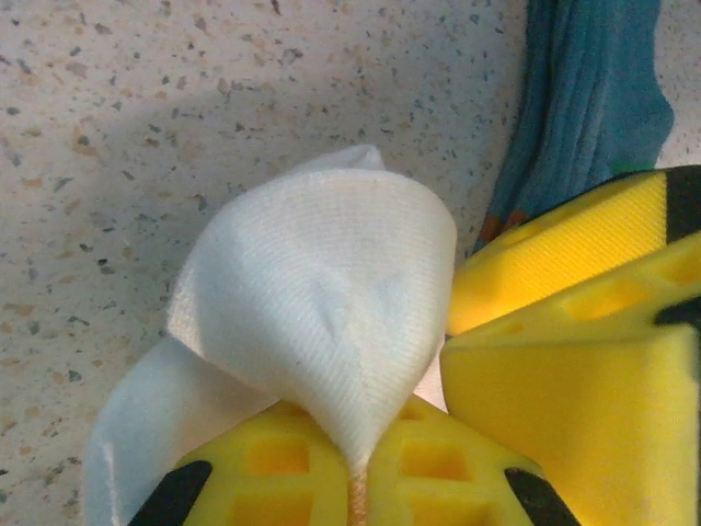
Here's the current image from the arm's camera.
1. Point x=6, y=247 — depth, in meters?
roughly 0.080 m
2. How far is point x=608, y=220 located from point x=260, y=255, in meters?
roughly 0.085 m
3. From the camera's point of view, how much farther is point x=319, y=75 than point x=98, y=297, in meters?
roughly 0.025 m
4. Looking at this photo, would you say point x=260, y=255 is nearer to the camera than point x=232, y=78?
yes
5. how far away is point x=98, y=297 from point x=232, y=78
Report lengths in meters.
roughly 0.058 m
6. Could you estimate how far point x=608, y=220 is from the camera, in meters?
roughly 0.103 m
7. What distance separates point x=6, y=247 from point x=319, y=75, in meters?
roughly 0.081 m
